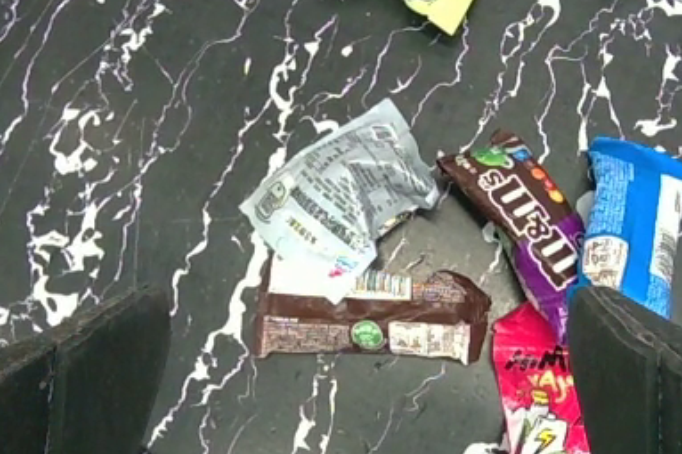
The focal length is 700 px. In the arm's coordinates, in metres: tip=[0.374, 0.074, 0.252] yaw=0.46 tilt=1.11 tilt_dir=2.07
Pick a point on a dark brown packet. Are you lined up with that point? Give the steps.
Dark brown packet: at (447, 301)
Going straight down, the gripper lands at: (406, 346)
Gap right in the image ≈ 0.020 m
Gap up in the image ≈ 0.021 m
Image right, in the arm's axes = (cos(yaw), sin(yaw)) = (cos(0.46), sin(0.46)) = (0.896, 0.444)
Image up, in the arm's axes = (-sin(yaw), cos(yaw)) = (-0.444, 0.896)
Move = gap right × image right + gap up × image up = 0.020 × (0.896, 0.444) + 0.021 × (-0.444, 0.896) = (0.009, 0.028) m
Target = tip + move = (0.374, 0.074) + (0.009, 0.028) = (0.383, 0.102) m
Length of the move = √(0.009² + 0.028²) = 0.029 m
Lined up (within 0.02 m)? 0.029 ≥ 0.02, so no
